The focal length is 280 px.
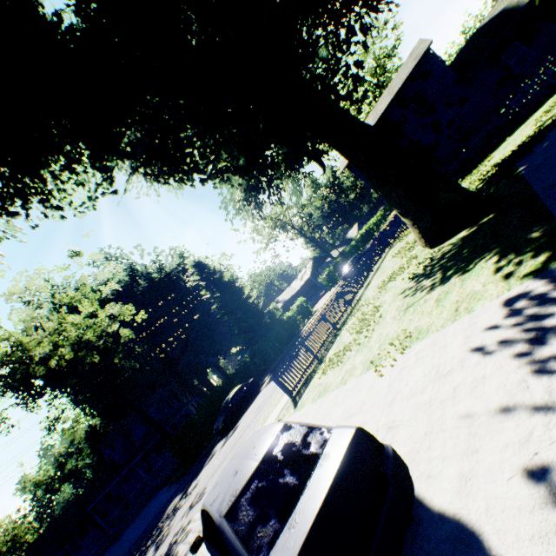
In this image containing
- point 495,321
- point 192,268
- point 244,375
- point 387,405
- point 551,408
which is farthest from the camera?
point 192,268

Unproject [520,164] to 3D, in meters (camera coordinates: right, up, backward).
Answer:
(8.61, 4.02, -9.86)

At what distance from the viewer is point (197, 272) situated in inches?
1592

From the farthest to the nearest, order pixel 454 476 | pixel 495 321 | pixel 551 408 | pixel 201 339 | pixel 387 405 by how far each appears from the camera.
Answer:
1. pixel 201 339
2. pixel 387 405
3. pixel 495 321
4. pixel 454 476
5. pixel 551 408

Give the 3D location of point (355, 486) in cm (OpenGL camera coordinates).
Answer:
(76, -203, -271)

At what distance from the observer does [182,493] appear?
16672mm

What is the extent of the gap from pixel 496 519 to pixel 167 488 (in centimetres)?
3162

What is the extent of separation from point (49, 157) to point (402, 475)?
17256mm

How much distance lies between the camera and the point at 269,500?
296cm

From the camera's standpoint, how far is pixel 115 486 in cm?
3381

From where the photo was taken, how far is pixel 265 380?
25.2 metres

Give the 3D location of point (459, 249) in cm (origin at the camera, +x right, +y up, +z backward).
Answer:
(553, 86, -849)

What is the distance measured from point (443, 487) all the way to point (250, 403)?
21042mm

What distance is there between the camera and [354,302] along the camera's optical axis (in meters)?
17.0

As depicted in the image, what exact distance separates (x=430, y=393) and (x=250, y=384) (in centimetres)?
2054

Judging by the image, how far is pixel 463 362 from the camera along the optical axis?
4.34m

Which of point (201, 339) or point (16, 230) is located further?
point (201, 339)

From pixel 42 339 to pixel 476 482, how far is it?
95.2 feet

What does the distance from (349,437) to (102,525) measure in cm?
3884

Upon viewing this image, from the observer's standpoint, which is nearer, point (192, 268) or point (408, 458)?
point (408, 458)

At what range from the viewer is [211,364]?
211 ft

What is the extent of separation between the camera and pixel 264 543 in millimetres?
2650

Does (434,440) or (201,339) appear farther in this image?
(201,339)
